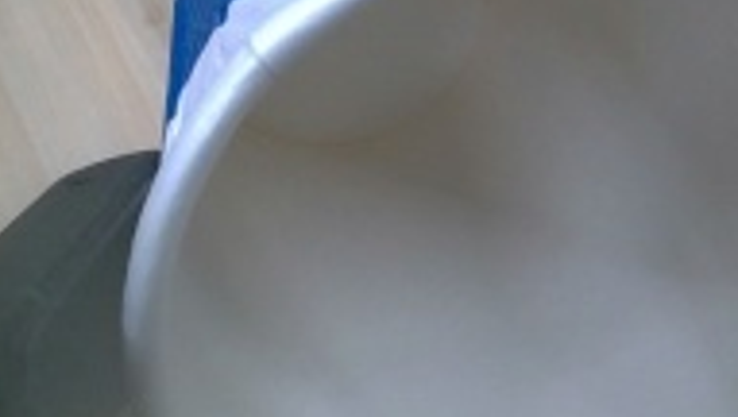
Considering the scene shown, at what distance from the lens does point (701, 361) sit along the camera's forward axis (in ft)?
0.331

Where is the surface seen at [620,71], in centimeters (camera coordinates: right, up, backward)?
(3.1, 1.7, -10.1)

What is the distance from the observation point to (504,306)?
0.400 ft

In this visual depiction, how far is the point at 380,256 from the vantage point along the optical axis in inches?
5.11

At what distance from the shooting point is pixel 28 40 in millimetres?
224

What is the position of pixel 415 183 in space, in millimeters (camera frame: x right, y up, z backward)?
(8, 4, -141)

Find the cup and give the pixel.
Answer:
[504,245]

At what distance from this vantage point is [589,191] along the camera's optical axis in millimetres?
118

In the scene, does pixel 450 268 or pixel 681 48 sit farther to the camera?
pixel 450 268

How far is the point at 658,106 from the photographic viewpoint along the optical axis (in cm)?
9.8

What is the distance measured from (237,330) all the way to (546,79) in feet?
0.180

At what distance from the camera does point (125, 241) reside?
0.260 ft

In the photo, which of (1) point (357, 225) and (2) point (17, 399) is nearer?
(2) point (17, 399)

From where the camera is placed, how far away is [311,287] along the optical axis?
0.121 meters

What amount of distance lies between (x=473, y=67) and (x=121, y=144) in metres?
0.112

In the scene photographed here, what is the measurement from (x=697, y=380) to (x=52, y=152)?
0.551 feet

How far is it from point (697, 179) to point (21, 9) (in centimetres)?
19.2

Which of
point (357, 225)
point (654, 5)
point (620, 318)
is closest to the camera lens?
point (654, 5)
